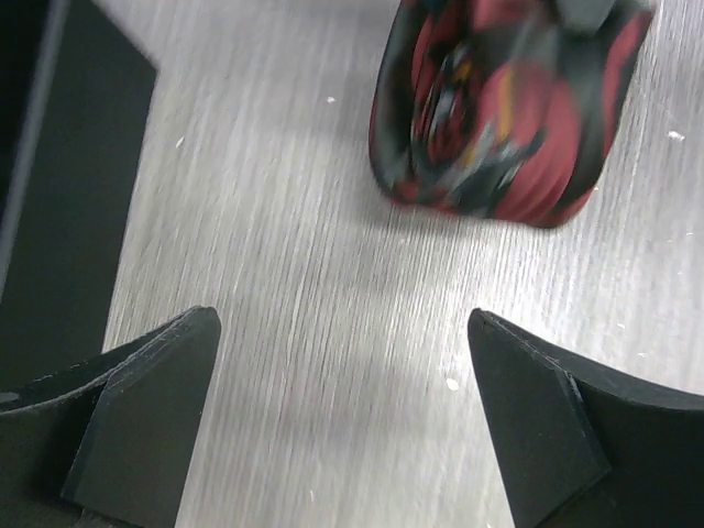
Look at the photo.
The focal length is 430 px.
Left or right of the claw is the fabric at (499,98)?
right
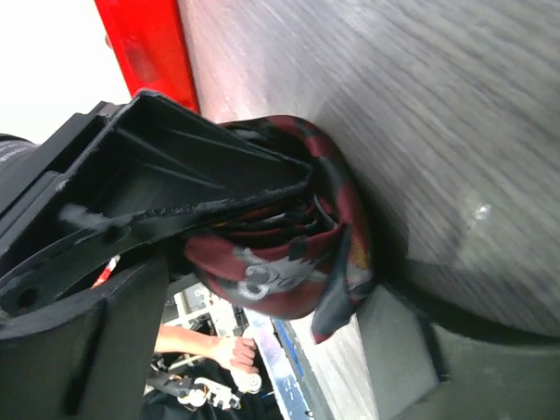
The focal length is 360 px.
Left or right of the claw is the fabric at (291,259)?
right
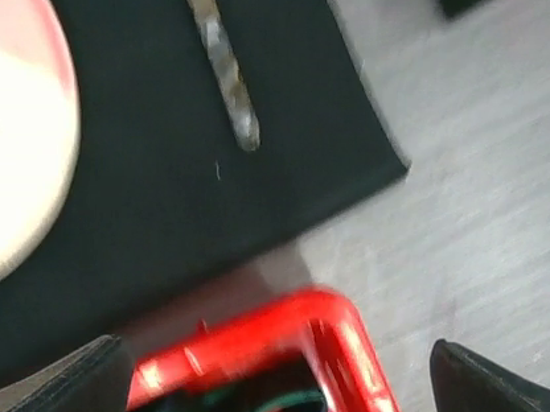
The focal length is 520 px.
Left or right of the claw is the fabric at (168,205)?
left
